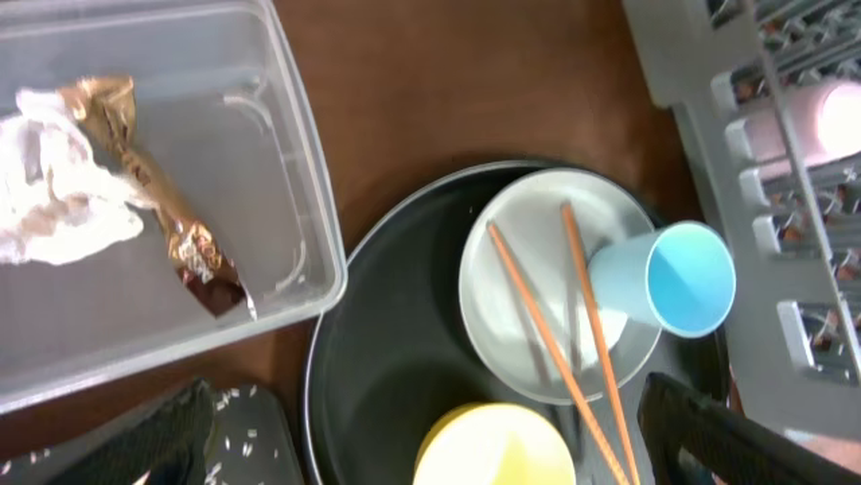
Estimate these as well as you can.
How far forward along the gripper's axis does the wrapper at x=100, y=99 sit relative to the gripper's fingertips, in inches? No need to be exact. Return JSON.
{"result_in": 8}

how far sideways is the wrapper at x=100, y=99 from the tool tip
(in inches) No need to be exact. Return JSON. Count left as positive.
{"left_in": 8}

